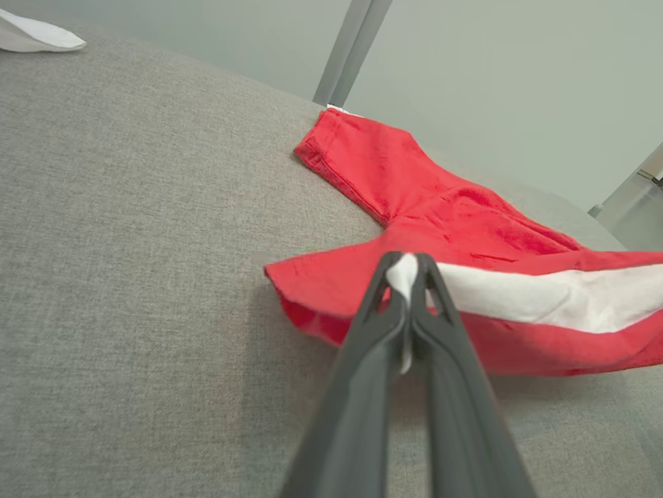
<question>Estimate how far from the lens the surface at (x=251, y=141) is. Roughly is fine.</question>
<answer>12in</answer>
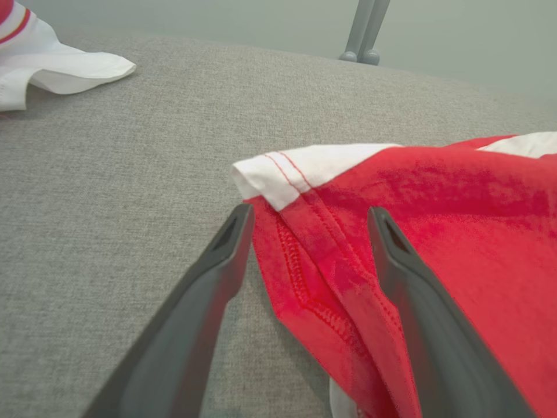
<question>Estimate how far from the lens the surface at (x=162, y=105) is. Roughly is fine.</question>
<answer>8in</answer>
